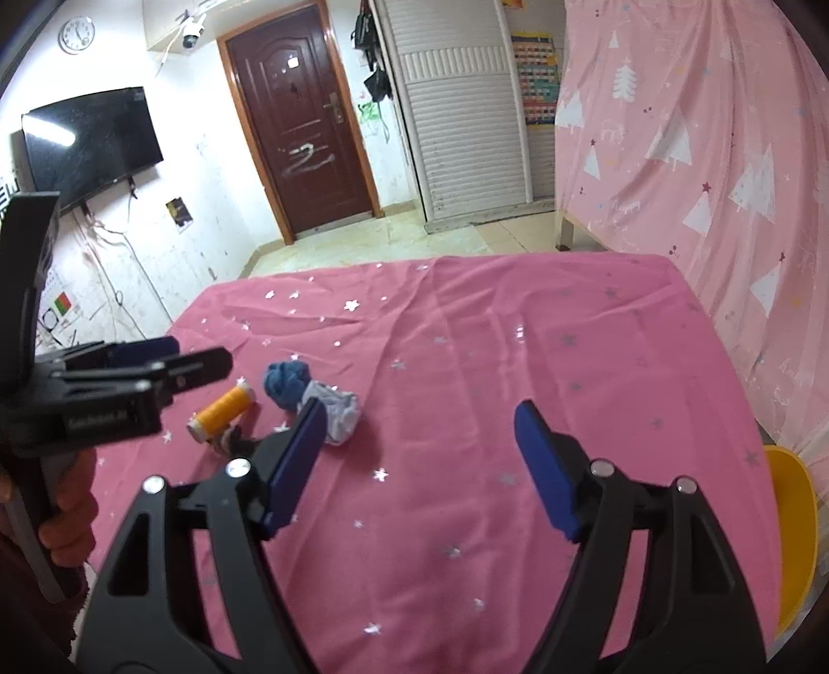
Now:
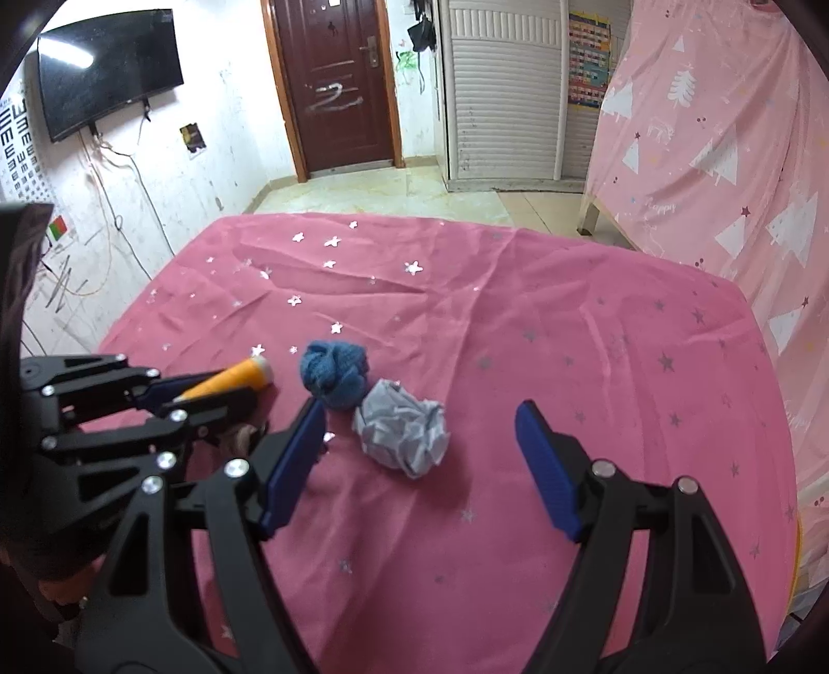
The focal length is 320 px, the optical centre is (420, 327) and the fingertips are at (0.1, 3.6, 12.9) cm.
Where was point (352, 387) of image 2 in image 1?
[294, 387]
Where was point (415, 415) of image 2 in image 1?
[334, 401]
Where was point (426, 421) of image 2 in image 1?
[343, 405]
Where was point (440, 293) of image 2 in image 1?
[371, 320]
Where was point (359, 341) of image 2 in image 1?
[307, 362]
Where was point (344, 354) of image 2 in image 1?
[289, 366]
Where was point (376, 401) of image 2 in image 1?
[308, 394]
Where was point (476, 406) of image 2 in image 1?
[391, 396]
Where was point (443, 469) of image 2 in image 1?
[359, 440]
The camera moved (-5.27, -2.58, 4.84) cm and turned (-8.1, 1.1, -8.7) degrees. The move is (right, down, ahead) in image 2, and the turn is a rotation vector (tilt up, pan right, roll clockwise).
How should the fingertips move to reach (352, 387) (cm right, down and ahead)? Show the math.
Same point in image 1: (294, 387)
Lens distortion: too large to triangulate
Depth by eye: about 13.2 cm
Right of the camera = (x - centre x) * depth / focal length = (352 - 420) * 13.2 / 320 = -2.8 cm
Down from the camera = (y - centre y) * depth / focal length = (387 - 327) * 13.2 / 320 = 2.5 cm
Offset = (right, down, depth) - fingertips = (-2.8, 2.5, 13.2) - (0.1, 3.6, 12.9) = (-2.9, -1.1, 0.3) cm
Between the fingers? maybe
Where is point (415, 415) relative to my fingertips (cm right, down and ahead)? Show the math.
Same point in image 1: (334, 401)
Lens distortion: small
Corrected for the turn = (334, 401) rotated by (8.1, -1.1, 8.7) degrees = (322, 341)
Parallax in x = 322 - 415 = -93 px
Pixels from centre = 322 - 420 = -98 px
Depth = (focal length * move right - pixels from centre * move ahead) / parallax = (320 * (-5.27) - (-98) * 4.84) / (-93) = (-1686.4 - (-474.32)) / (-93) = -1212.08 / (-93) = 13.0 cm
Right of the camera = (x - centre x) * depth / focal length = (415 - 420) * 13.0 / 320 = -0.2 cm
Down from the camera = (y - centre y) * depth / focal length = (415 - 327) * 13.0 / 320 = 3.6 cm
Offset = (right, down, depth) - fingertips = (-0.2, 3.6, 13.0) - (0.1, 3.6, 12.9) = (-0.3, 0.0, 0.1) cm
Between the fingers? yes
